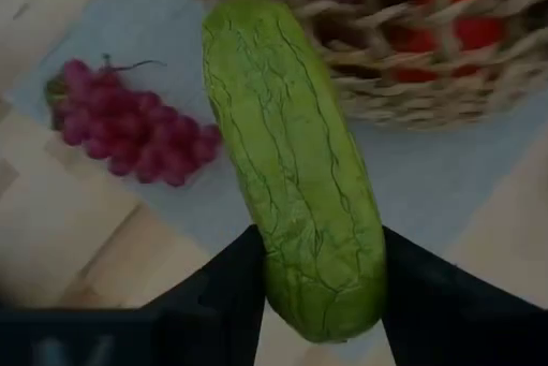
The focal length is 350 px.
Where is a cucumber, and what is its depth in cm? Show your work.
Position in the image: (295, 157)
Edge pixels: (241, 183), (357, 149)
Size in pixels = sqrt((357 - 241)**2 + (183 - 149)**2) = 121 px
True size ~ 3.2 cm
Distance from the camera = focal length * true size / size in pixels = 350 * 3.2 / 121 = 9.3 cm
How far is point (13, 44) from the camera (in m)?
0.284
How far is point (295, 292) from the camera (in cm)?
8.9
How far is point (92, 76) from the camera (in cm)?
24.5
